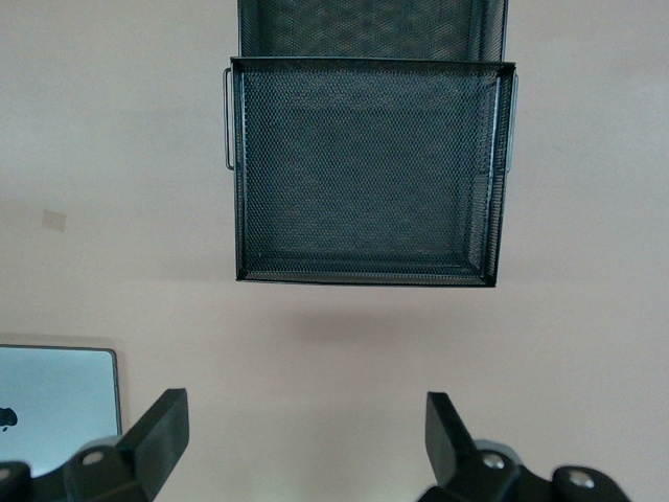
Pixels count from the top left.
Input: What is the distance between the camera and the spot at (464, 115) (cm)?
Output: 49.6
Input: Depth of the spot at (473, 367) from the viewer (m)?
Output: 0.557
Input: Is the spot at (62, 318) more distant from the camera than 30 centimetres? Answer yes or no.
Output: yes
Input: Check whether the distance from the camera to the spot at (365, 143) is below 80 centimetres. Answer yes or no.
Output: yes
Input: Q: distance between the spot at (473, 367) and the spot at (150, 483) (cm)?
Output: 50.8
